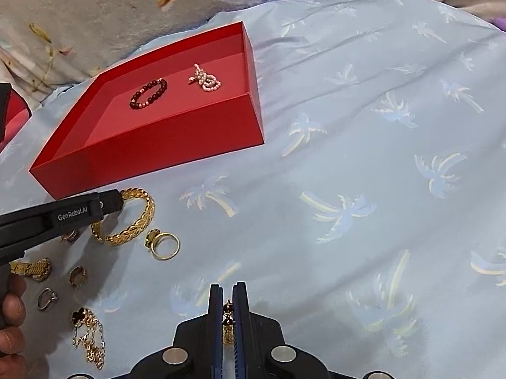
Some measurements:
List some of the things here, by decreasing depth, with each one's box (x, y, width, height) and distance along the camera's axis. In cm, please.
1. red box: [30, 22, 234, 177], 25.1 cm
2. gold bracelet: [91, 188, 64, 58], 23.0 cm

